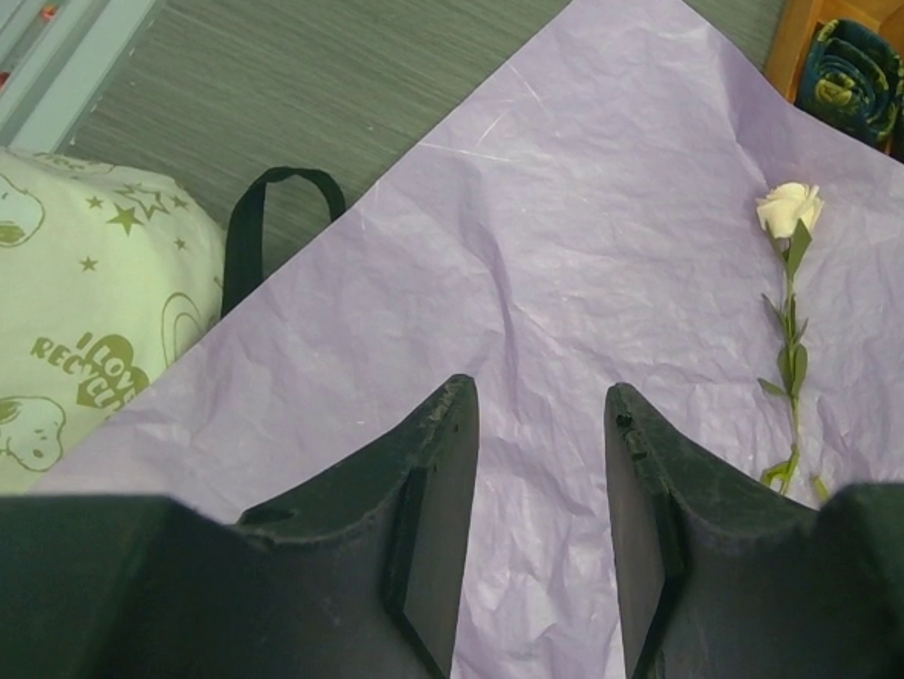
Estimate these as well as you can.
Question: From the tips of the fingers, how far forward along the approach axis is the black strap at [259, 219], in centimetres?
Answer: About 18.8 cm, forward only.

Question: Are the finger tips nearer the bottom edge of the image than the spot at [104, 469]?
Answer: No.

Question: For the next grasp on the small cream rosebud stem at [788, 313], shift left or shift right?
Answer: Right!

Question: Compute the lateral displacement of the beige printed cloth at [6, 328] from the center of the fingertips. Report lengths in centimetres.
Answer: Just about 21.4 cm to the left.

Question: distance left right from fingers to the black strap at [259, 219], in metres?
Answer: Something like 0.154 m to the left.

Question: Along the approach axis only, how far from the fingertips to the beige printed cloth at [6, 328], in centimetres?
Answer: Estimated 8.2 cm.

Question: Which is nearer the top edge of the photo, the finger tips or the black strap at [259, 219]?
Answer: The black strap at [259, 219] is closer to the top edge than the finger tips.

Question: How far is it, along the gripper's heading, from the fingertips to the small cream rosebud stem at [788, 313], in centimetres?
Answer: It's 22.4 cm.

